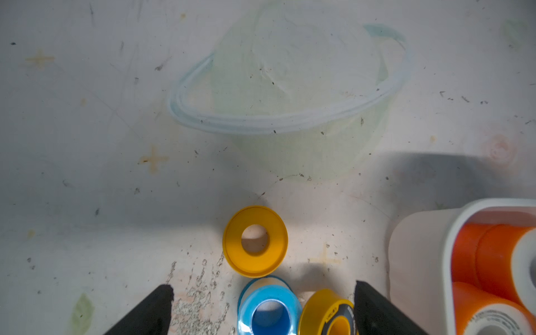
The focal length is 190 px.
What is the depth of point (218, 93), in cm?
18.9
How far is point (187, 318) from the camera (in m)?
0.164
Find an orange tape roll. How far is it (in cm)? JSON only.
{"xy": [475, 314], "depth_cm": 14.0}
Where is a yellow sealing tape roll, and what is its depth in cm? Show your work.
Location: (252, 264)
Endpoints: (230, 219), (280, 263)
Span in pixels = √((280 - 230)² + (263 - 219)²) = 67 px
Physical span ≈ 5.6 cm
Depth = focal length × physical span / span in pixels = 190 × 5.6 / 67 = 15.9 cm
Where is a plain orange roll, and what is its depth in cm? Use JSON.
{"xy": [471, 233], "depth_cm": 17.7}
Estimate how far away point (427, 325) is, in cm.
14.0
